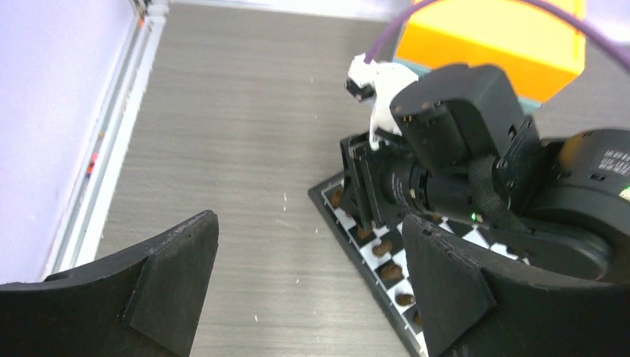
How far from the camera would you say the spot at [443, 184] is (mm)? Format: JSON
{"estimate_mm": 240}
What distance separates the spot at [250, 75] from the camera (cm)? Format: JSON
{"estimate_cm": 54.5}
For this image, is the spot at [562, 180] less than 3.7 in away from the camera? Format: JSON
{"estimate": false}
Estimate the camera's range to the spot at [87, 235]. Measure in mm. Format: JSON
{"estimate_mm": 438}
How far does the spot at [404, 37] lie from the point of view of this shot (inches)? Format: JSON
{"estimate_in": 17.5}
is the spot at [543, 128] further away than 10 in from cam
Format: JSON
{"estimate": true}
